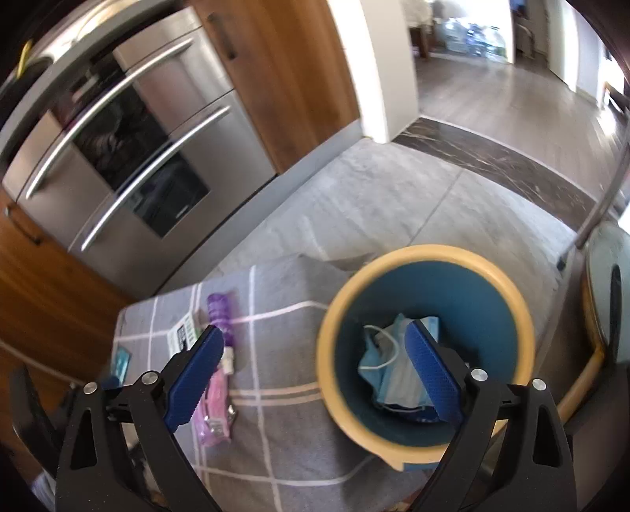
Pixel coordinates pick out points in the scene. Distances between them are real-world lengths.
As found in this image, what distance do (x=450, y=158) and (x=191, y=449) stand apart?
1.035m

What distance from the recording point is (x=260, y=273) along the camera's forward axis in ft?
1.231

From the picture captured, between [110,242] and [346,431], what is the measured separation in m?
0.635

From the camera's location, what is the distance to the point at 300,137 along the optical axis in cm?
69.9

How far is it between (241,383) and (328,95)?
82.7 cm

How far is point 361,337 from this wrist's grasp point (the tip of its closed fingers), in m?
0.228

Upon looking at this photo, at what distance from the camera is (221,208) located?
650 millimetres

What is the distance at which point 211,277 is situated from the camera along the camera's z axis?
72.5 centimetres

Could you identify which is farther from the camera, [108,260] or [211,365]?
[108,260]

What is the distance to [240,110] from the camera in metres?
0.521

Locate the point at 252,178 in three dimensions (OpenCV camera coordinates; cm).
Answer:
(-18.4, -24.2, 67.2)

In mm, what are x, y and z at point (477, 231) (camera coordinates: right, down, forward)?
(432, -77, 540)

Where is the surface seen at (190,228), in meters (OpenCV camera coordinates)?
(-0.348, -0.089, 0.611)

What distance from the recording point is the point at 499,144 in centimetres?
68.3

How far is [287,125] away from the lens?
644mm

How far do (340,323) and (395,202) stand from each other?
1.675 feet

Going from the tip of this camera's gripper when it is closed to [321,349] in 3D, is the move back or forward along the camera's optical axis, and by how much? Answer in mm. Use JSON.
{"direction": "forward", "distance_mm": 126}

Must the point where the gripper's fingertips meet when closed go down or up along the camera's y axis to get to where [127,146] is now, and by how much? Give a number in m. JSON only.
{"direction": "up", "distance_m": 0.290}

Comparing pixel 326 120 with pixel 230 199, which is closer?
pixel 230 199

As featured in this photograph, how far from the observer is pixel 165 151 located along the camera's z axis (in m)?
0.425

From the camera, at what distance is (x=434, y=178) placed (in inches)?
26.72

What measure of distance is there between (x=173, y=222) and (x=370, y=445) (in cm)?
64.0

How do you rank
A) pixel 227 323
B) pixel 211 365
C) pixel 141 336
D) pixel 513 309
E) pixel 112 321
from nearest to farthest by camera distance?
1. pixel 211 365
2. pixel 513 309
3. pixel 227 323
4. pixel 141 336
5. pixel 112 321

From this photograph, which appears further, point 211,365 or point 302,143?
point 302,143

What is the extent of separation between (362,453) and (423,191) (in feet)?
2.244

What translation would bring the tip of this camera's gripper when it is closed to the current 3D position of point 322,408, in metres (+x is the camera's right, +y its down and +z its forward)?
(0.007, 0.137, 0.118)

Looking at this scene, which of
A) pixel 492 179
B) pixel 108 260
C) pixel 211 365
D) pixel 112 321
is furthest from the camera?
pixel 492 179
